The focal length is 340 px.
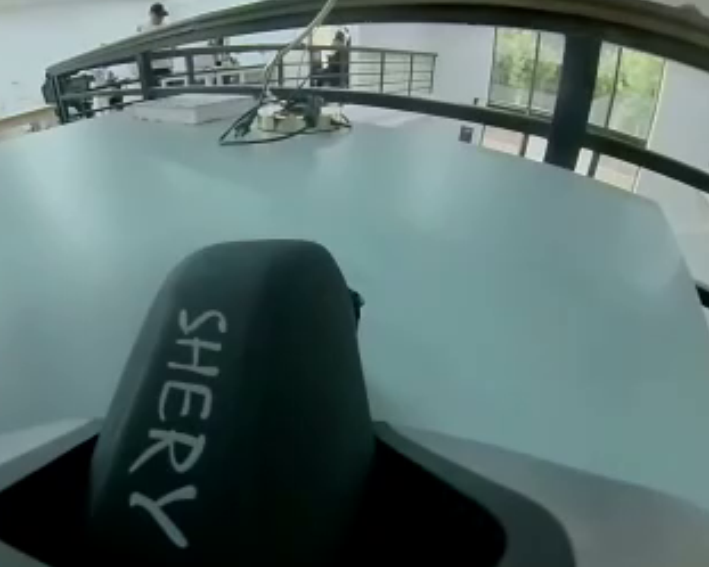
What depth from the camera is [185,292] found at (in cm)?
9.0

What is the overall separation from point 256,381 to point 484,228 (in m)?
0.26

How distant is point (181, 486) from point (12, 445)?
4.8cm

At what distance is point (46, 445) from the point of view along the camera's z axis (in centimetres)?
6.0

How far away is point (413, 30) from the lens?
5109 millimetres

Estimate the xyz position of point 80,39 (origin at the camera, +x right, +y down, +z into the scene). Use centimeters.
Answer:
(-393.5, -385.2, 341.3)

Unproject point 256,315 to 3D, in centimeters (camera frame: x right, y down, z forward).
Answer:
(-2.6, 0.9, 9.0)

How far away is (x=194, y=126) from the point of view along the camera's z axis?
554mm

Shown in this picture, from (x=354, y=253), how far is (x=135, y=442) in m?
0.19

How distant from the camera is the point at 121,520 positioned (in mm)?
55

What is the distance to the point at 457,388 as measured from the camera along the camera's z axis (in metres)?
0.15

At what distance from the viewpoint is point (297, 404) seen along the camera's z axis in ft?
0.27

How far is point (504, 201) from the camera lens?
351 mm

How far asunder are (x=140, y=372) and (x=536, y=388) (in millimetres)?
164

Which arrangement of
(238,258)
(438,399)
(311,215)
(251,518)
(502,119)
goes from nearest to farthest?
(251,518)
(238,258)
(438,399)
(311,215)
(502,119)

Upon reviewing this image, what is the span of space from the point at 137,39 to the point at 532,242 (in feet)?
5.05

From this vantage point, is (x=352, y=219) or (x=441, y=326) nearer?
(x=441, y=326)

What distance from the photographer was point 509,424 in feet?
0.47

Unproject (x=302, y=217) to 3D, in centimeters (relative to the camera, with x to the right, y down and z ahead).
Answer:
(-4.1, -5.3, 27.4)

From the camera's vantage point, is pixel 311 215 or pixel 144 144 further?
pixel 144 144

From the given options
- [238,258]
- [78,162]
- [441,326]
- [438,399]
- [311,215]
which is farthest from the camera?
[78,162]

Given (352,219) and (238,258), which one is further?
(352,219)

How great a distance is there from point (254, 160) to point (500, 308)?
320 mm
